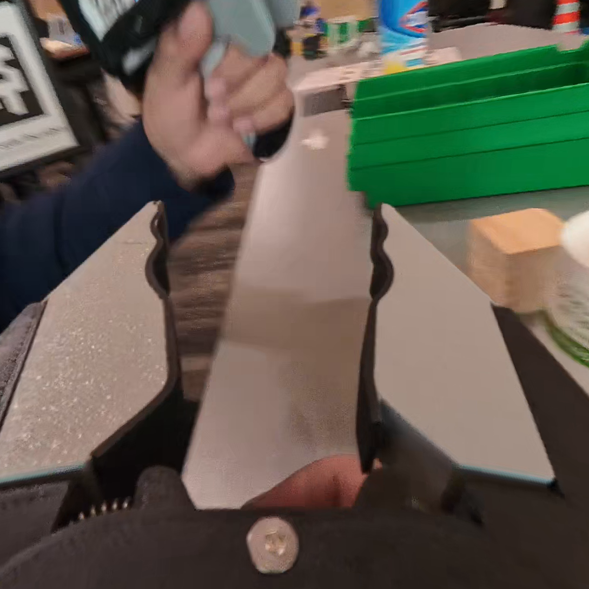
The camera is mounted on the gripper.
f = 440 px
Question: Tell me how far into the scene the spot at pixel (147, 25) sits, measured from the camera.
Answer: Its depth is about 20.3 cm.

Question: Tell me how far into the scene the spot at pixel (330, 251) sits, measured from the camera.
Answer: Its depth is about 41.7 cm.

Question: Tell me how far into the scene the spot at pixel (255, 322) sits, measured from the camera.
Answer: Its depth is about 34.9 cm.

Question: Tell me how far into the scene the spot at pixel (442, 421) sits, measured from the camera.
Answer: Its depth is about 7.2 cm.

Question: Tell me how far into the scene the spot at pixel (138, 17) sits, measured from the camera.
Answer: Its depth is about 20.0 cm.

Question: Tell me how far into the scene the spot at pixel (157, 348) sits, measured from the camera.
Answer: Its depth is about 8.0 cm.

